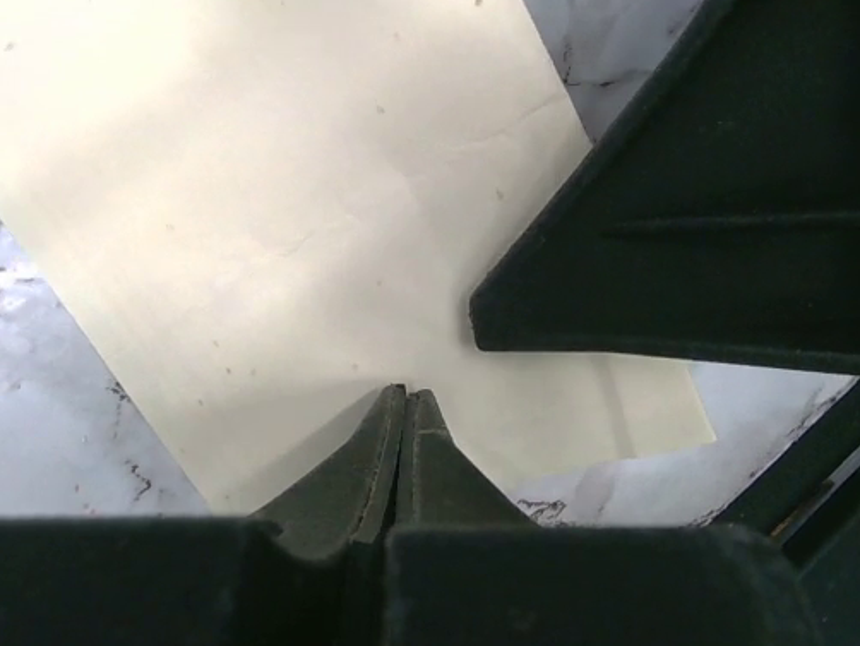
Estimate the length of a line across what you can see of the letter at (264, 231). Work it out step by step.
Physical span ≈ 11.8 cm
Edges: (74, 316), (569, 97)
Span in the image = √((569 − 74)² + (316 − 97)²) = 541 px
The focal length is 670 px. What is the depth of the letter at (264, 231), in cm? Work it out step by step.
Distance = focal length × physical span ÷ span in the image = 670 × 11.8 ÷ 541 = 14.6 cm
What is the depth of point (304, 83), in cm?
13.9
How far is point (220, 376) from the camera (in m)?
0.141
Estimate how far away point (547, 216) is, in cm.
12.6
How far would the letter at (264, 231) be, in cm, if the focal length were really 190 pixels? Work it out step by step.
Distance = focal length × physical span ÷ span in the image = 190 × 11.8 ÷ 541 = 4.1 cm
